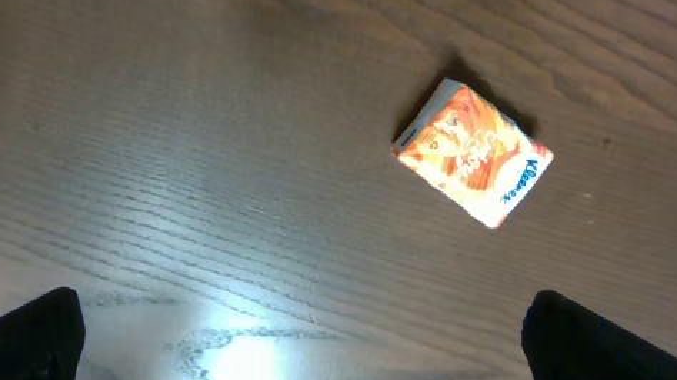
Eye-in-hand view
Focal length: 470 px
- camera-to-orange packet seen at (463, 145) distance: 24.6 cm
- the orange packet seen at (463, 145) physical width: 5.2 cm
